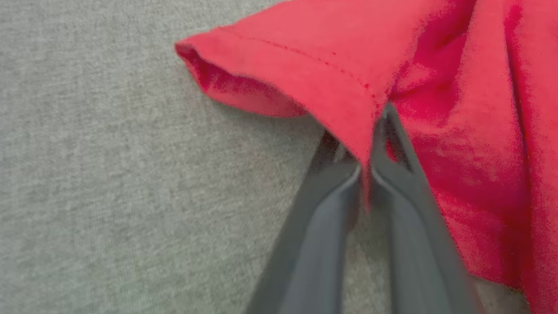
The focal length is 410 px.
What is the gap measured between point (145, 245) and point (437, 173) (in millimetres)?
79

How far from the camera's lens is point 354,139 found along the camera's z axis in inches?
3.61

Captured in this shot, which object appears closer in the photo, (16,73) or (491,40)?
(491,40)

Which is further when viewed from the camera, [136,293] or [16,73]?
[16,73]

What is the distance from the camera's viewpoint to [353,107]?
100mm

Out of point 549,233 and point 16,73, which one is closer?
point 549,233

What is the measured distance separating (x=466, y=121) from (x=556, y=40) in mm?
47

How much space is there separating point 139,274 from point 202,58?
0.199 ft

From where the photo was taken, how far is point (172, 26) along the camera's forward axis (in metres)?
0.147

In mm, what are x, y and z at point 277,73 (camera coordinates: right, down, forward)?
(0, -22, 109)

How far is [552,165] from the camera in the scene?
101mm

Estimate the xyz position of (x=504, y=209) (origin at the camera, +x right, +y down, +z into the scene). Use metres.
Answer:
(0.066, 0.016, 0.112)

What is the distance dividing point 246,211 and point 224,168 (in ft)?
0.048

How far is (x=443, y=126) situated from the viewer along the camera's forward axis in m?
0.109

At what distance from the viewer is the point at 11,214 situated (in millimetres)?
116

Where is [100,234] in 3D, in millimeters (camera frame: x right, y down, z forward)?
(-44, 19, 114)

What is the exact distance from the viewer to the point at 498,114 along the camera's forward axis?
108 millimetres

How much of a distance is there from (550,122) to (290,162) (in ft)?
0.251

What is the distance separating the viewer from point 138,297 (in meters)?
0.108

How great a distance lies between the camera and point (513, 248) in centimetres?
11.3
